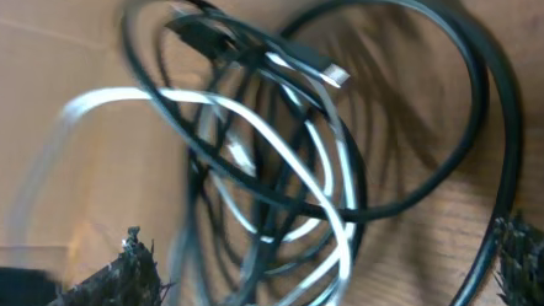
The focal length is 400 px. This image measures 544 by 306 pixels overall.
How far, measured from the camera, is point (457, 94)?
142 millimetres

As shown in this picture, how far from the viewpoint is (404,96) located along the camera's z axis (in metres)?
0.164

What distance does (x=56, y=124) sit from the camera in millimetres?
766

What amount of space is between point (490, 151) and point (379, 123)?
5.4 centimetres

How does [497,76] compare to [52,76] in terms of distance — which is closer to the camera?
[497,76]

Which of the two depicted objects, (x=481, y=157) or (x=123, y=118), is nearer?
(x=481, y=157)

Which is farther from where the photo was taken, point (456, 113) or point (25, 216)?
point (25, 216)

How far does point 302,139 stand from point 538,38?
0.374ft

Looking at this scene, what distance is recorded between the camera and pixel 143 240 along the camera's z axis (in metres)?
0.443

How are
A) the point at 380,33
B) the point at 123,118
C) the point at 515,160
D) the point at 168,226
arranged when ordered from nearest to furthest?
the point at 515,160 → the point at 380,33 → the point at 168,226 → the point at 123,118

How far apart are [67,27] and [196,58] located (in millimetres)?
501

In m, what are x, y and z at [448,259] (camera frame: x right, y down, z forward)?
(0.062, 0.038, 0.136)

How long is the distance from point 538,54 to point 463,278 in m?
0.078

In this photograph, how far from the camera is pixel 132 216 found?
1.625 ft

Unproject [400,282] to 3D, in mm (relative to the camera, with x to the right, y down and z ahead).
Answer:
(50, 50, 153)

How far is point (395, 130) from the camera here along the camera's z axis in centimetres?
16.5

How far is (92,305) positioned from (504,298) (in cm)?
7.9

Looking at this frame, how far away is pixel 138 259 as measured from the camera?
94mm

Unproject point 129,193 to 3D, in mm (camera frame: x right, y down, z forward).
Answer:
(-176, 50, 526)

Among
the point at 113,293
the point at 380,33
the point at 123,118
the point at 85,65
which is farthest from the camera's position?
the point at 85,65

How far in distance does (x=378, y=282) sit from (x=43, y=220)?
0.749 meters

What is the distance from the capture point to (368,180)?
0.175 m

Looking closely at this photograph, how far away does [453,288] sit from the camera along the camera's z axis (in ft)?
0.436
